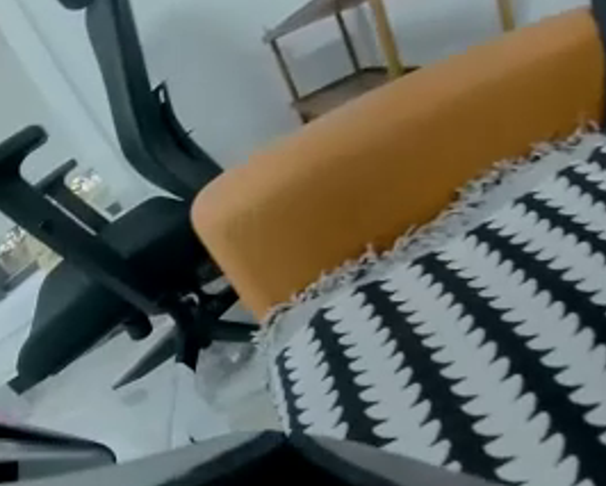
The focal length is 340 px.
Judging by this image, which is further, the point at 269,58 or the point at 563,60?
the point at 269,58

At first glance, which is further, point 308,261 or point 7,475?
point 308,261

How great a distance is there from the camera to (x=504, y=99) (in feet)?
1.188

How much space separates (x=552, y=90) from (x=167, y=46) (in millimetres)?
1018

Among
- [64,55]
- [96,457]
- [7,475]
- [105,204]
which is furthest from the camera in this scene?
[105,204]

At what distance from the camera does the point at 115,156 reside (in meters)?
1.066

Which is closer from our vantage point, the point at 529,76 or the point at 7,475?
the point at 7,475

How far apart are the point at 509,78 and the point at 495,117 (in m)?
0.048

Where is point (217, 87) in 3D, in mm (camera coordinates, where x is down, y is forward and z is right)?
(-504, 1054, -272)

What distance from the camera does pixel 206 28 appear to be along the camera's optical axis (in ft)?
3.128

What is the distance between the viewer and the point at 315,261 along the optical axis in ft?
1.271

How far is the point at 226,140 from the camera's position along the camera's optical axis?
3.771 feet

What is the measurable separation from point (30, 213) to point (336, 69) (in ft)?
3.265

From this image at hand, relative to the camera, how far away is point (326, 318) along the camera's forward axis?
343 mm

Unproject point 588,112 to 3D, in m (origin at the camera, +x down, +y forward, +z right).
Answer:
(-0.185, 0.392, 0.396)

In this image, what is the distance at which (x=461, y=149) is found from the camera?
37.7 centimetres

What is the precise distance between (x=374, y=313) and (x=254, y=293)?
5.66 inches

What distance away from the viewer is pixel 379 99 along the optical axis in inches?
14.08

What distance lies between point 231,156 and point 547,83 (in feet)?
3.260

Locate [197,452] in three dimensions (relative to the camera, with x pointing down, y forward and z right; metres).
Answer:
(0.057, 0.082, -0.029)

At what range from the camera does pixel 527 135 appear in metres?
0.389

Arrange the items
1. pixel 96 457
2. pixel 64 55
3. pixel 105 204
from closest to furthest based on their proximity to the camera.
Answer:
pixel 96 457 < pixel 64 55 < pixel 105 204

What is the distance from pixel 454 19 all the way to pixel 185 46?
2.497 ft
